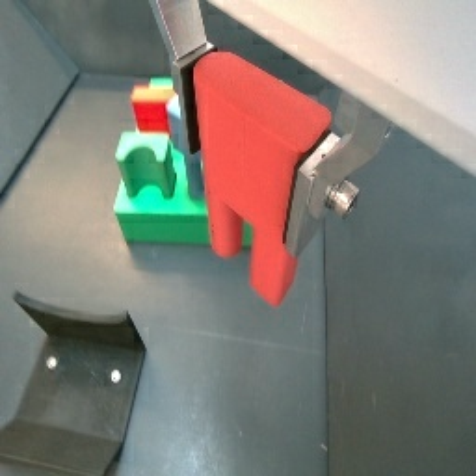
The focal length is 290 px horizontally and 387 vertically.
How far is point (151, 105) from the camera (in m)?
0.397
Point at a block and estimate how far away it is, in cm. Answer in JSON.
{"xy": [142, 158], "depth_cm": 36.4}
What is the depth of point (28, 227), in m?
0.423
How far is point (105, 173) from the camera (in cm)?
47.2
